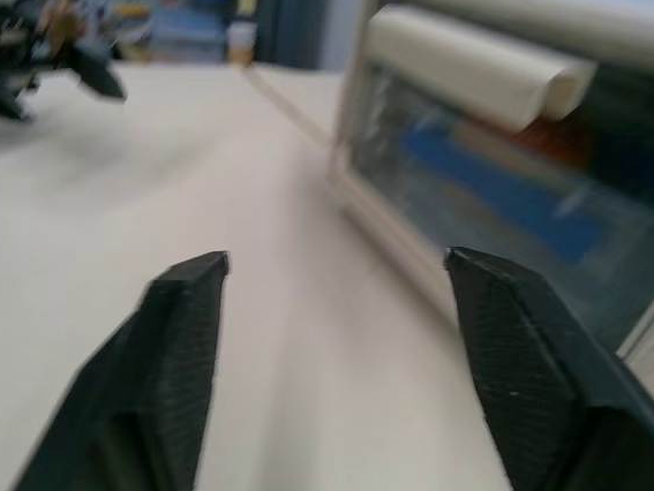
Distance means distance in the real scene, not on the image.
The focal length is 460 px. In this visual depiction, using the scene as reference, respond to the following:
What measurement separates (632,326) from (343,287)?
0.175 metres

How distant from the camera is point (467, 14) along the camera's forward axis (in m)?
0.228

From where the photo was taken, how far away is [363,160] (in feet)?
1.173

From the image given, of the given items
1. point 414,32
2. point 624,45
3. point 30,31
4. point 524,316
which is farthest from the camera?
point 30,31

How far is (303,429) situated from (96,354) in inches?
6.77

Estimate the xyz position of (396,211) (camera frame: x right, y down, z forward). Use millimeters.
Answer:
(48, -24, 318)

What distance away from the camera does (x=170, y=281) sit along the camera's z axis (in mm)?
77

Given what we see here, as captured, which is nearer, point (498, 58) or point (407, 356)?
point (498, 58)

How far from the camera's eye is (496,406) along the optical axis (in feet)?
0.249

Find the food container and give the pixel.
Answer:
(509, 198)

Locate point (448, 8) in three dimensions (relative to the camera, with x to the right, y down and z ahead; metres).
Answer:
(0.064, -0.126, 0.238)

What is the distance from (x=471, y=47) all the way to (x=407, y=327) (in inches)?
6.54

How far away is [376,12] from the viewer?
29.3 cm

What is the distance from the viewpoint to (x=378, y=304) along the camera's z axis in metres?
0.307

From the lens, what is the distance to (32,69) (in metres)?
0.357

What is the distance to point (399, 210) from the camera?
0.315 m

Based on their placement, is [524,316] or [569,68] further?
[569,68]

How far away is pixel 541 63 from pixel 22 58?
1.226 feet
